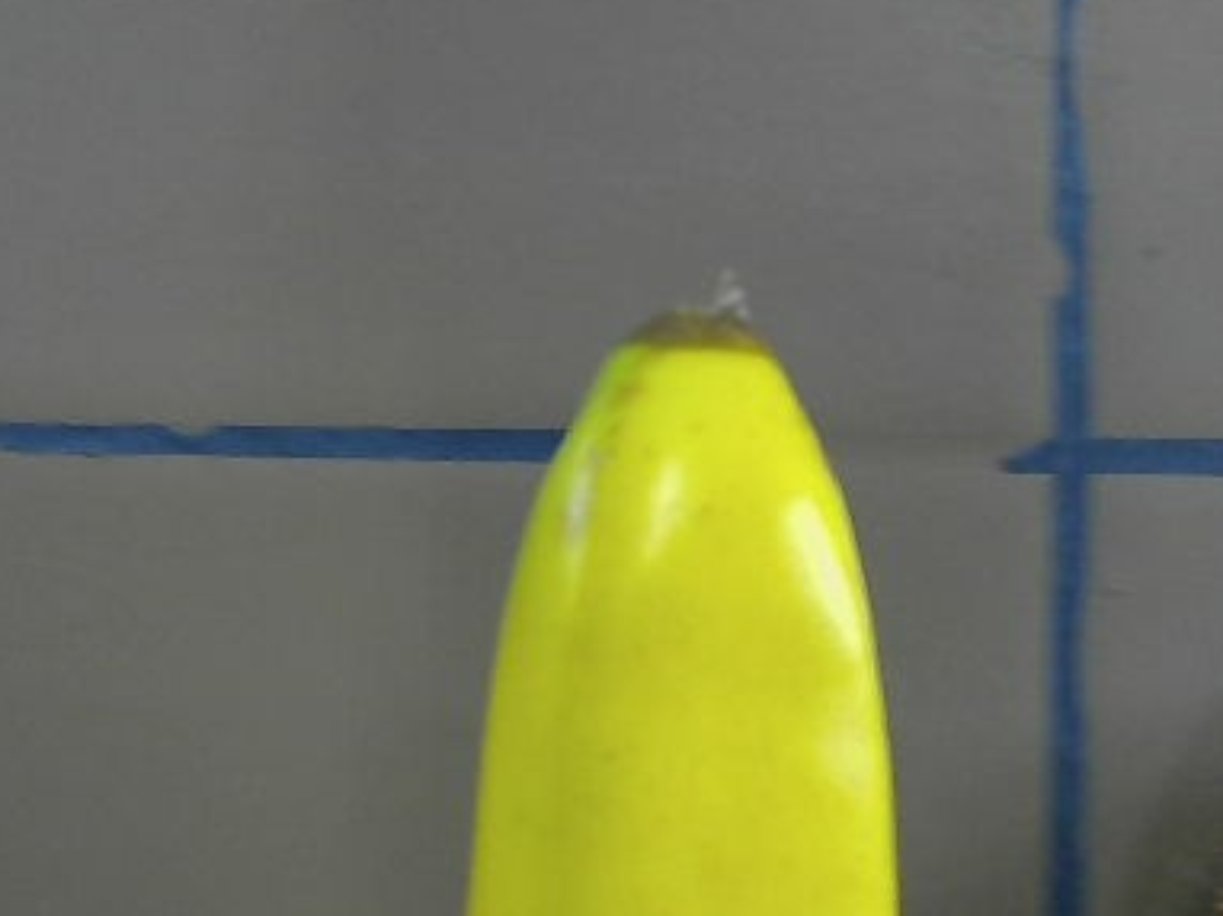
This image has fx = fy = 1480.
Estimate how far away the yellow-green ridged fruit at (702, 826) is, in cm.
12.9
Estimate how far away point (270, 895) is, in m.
0.452
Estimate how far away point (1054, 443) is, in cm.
41.5
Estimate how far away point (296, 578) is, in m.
0.460
